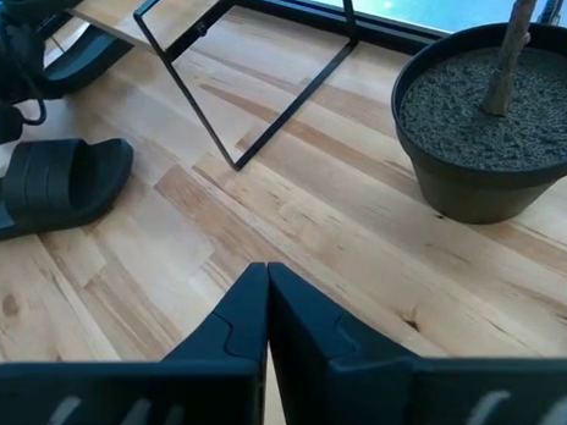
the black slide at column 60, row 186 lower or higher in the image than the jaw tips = Higher.
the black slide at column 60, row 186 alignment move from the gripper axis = 20 cm to the left, 7 cm down.
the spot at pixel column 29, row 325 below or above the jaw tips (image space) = Below.
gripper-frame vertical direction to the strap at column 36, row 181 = Down.
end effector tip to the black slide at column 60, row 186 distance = 37 cm.
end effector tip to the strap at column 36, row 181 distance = 39 cm.
